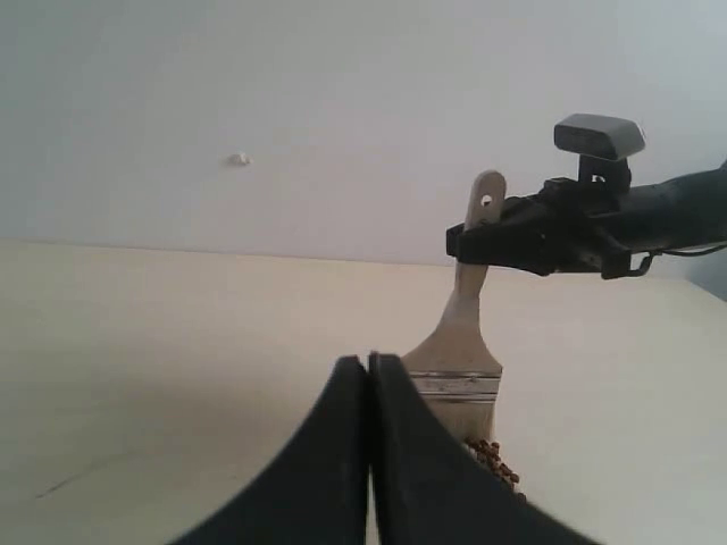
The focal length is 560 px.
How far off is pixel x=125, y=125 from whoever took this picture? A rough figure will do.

~63 cm.

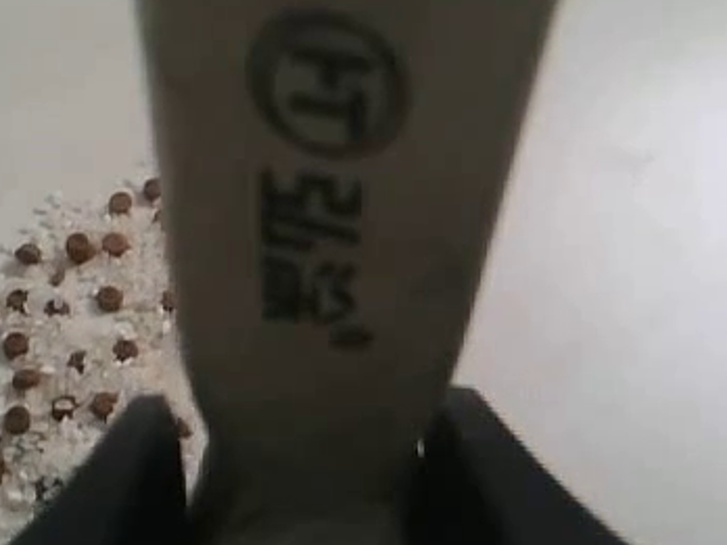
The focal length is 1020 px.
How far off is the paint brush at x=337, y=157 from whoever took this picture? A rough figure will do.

~7 cm.

